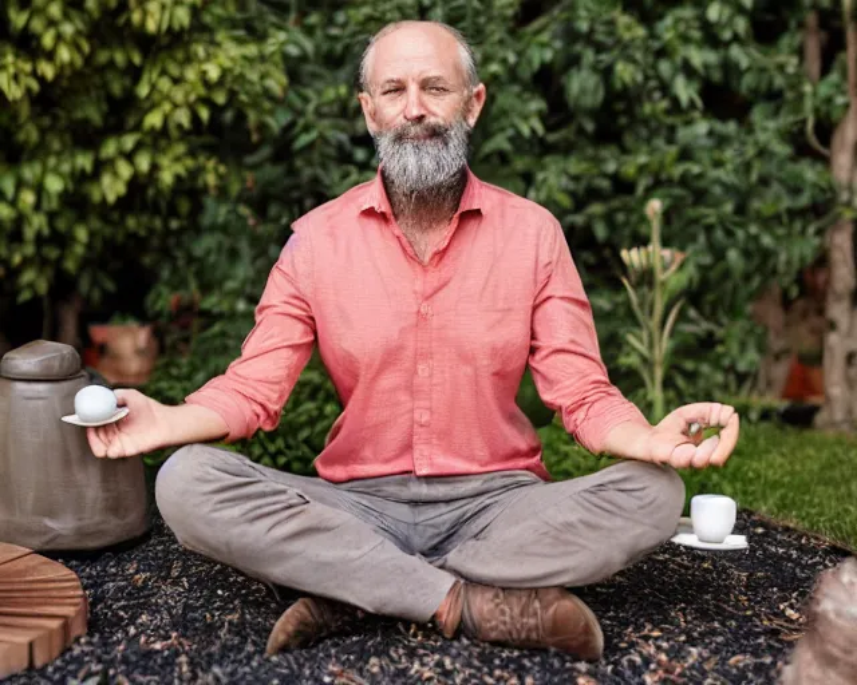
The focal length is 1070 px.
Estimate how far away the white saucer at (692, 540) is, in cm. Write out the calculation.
Endpoints: (677, 526), (748, 548)
Actual size ≈ 17.4 cm
Size in the image = sqrt((748 - 677)^2 + (548 - 526)^2) = 74 px
Depth = focal length * actual size / size in the image = 1070 * 17.4 / 74 = 251.6 cm
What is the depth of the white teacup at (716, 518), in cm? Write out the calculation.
Endpoints: (713, 494), (713, 543)
Actual size ≈ 11.8 cm
Size in the image = 543 - 494 = 49 px
Depth = focal length * actual size / size in the image = 1070 * 11.8 / 49 = 257.7 cm
